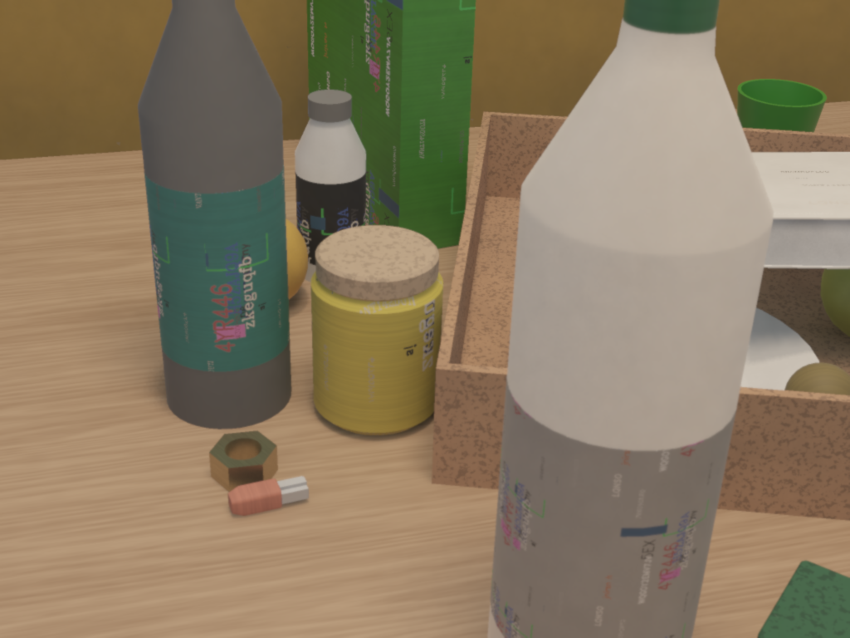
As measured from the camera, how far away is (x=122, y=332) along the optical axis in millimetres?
771

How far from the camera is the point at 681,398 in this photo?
1.310 feet

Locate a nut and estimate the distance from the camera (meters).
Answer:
[242, 459], 0.649 meters

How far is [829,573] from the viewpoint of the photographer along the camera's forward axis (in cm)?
54.0

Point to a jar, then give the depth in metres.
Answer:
(376, 328), 0.634 metres

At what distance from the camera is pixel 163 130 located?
592 mm

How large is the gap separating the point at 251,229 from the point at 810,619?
1.113 ft

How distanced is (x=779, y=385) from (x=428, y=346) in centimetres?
22.4

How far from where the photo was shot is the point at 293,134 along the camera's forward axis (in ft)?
3.83

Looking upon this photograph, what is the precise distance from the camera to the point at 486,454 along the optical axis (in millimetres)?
625

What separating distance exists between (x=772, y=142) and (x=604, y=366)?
0.60 m

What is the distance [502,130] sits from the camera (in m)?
0.95

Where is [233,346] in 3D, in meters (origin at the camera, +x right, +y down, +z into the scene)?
(-0.108, 0.016, 0.652)

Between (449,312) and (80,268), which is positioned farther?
(80,268)

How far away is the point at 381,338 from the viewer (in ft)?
2.09

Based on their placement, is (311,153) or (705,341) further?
(311,153)

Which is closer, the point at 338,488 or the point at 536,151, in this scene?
the point at 338,488

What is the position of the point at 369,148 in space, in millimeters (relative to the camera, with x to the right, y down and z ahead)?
(-43, -132, 891)

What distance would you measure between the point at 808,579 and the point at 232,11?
0.40 m
